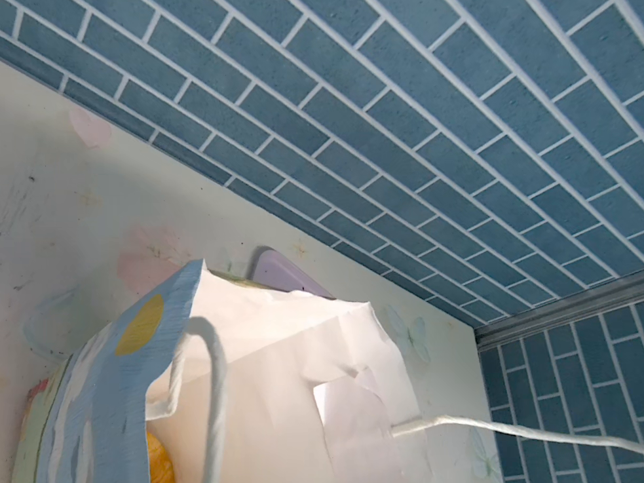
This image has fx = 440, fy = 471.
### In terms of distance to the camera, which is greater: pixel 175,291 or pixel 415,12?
pixel 415,12

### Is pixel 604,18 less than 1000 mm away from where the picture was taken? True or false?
true

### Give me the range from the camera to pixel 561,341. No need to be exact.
958 mm

